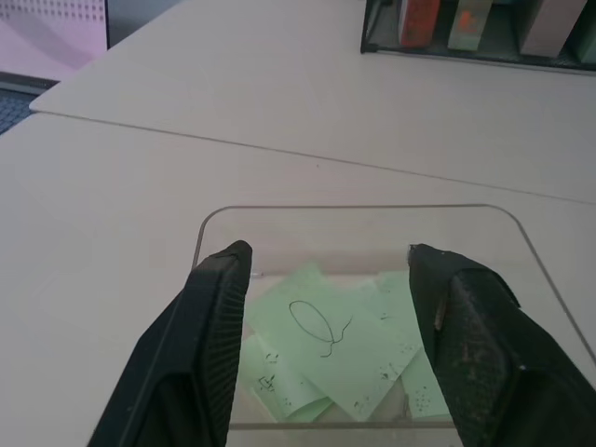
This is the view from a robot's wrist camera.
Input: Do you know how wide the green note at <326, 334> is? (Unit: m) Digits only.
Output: 0.046
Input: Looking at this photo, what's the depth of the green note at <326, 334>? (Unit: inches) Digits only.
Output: 7.3
